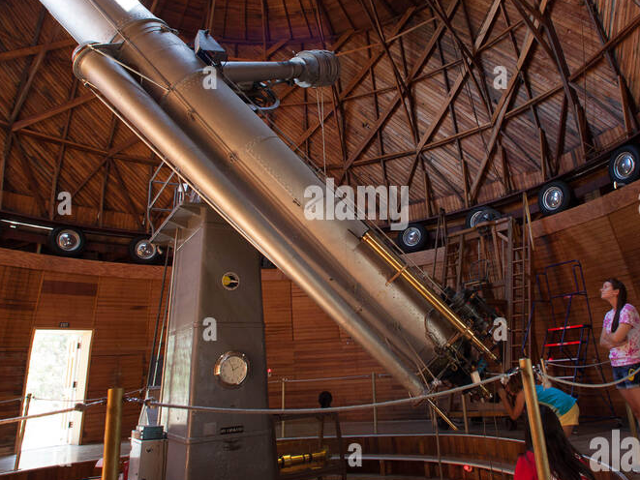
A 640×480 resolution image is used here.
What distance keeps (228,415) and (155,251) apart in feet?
28.6

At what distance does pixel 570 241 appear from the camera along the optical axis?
8.64 metres

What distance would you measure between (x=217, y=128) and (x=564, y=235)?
7224 mm

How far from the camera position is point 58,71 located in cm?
1233

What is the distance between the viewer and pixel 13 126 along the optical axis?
11891 mm

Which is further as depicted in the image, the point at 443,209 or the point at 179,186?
the point at 443,209

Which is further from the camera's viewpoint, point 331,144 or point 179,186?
point 331,144

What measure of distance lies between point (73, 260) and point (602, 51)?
12.2 metres

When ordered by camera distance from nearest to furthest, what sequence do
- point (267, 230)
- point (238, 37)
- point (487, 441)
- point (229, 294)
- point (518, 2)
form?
1. point (267, 230)
2. point (229, 294)
3. point (487, 441)
4. point (518, 2)
5. point (238, 37)

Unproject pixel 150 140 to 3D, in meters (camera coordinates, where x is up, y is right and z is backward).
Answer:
(0.97, -1.62, -4.72)

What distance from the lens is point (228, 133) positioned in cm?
447

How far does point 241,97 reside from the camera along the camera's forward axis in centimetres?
516

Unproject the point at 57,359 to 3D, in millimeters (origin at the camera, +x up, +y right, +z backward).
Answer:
(-3575, -7674, -14414)

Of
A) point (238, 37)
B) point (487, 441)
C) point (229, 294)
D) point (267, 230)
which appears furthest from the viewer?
point (238, 37)

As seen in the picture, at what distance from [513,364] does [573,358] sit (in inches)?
42.1

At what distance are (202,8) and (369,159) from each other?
6056 millimetres

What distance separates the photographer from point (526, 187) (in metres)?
10.4

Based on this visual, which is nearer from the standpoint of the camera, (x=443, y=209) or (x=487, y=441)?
(x=487, y=441)

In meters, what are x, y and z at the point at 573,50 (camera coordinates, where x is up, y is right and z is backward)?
(3.82, 5.18, -9.05)

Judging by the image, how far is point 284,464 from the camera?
5.71 m

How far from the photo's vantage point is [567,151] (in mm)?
9543

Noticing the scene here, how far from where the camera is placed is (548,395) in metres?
2.77

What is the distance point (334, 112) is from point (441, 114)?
133 inches
